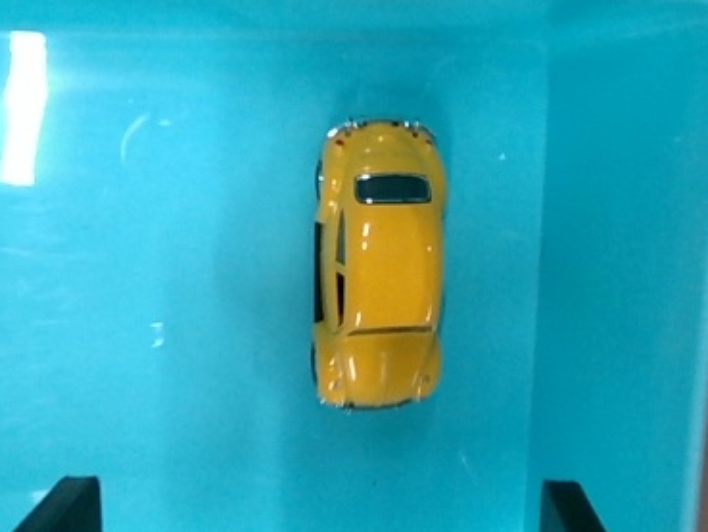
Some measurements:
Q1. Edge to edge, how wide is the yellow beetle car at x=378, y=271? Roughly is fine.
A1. approximately 0.04 m

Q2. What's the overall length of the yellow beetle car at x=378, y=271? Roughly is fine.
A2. approximately 0.09 m

